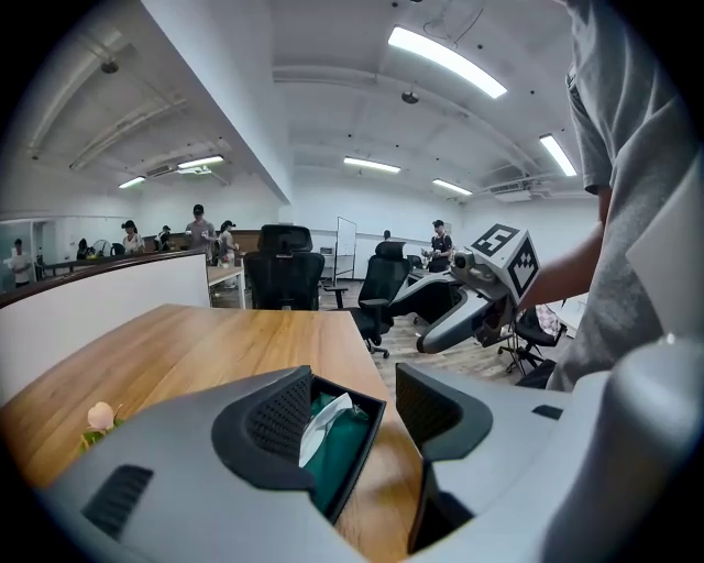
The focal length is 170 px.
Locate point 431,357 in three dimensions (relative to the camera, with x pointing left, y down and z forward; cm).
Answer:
(-85.8, 81.8, 159.0)

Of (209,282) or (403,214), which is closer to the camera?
(209,282)

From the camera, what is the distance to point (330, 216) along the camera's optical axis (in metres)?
4.271

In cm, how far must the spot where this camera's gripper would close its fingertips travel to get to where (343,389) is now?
16.0

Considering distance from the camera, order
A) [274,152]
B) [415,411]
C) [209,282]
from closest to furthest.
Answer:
[415,411] → [209,282] → [274,152]

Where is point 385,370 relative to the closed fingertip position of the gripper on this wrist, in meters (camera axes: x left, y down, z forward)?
(-0.303, 0.765, 1.305)

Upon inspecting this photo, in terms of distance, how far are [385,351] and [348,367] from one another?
52.11 inches

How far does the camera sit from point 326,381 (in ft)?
0.783

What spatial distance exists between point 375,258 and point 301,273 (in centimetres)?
83.1

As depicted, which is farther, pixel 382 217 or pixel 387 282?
pixel 382 217

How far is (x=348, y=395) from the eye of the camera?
213 mm

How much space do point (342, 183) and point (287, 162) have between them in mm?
1601

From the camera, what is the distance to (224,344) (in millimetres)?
421

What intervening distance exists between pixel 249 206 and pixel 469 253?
516.6 centimetres

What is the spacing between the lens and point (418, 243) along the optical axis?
481.3cm

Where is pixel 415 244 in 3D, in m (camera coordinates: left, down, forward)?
(-1.931, -1.148, 4.805)

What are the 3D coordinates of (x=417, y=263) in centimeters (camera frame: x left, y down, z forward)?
(-112.7, -32.4, 273.0)

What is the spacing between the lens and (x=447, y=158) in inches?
122.26

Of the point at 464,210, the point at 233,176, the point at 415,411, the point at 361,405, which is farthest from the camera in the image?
the point at 464,210

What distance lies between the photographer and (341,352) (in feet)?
1.527

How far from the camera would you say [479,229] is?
14.165 ft

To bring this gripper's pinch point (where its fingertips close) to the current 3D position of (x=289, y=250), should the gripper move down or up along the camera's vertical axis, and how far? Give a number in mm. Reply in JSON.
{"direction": "up", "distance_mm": 246}

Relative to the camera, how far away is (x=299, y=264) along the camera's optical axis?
1.028 metres

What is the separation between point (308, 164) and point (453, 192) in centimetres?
451.6

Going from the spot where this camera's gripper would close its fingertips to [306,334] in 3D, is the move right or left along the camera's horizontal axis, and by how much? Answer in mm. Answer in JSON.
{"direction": "left", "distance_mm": 167}

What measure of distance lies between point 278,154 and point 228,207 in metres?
2.545

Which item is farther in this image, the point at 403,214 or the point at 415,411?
the point at 403,214
